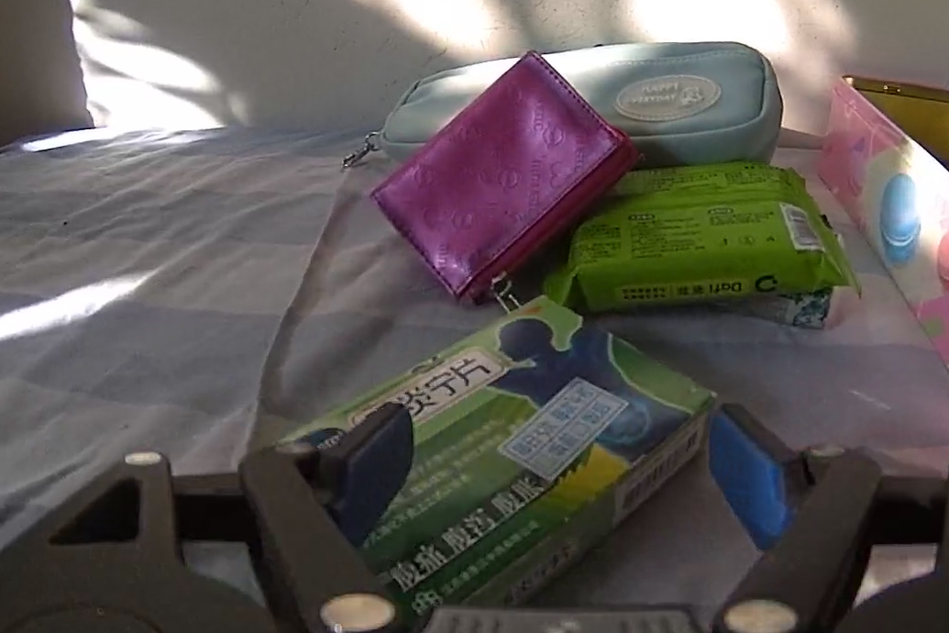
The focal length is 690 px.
- Which side of the pale blue pouch would I tap, left or right as seen in the image, to move it farther from the magenta purse?
= left
- After a pan to centre the pale blue pouch that stops halfway, on which side of centre does the pale blue pouch remain, left or right?
= right
- Slicing the image top to bottom at a point between the magenta purse and the green packet at (694, 233), would the green packet at (694, 233) be in the right or left half?
= right
- With y measured downward from the top of the image, whose center has the lower y number, the pale blue pouch or the green packet at (694, 233)?
= the pale blue pouch
